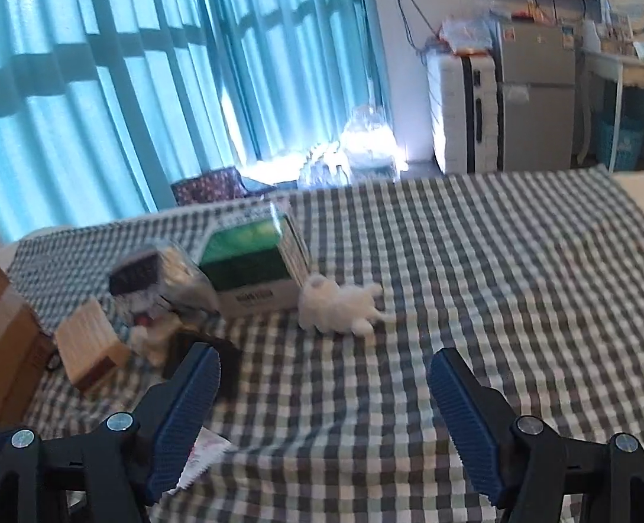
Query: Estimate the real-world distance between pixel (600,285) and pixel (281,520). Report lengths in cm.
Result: 33.0 cm
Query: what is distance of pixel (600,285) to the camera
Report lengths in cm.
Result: 26.9 cm
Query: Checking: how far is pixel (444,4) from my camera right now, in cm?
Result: 137.5 cm
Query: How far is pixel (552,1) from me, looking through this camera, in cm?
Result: 118.8 cm
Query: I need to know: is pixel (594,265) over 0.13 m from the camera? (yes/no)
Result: Yes
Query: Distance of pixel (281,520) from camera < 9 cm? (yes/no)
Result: No
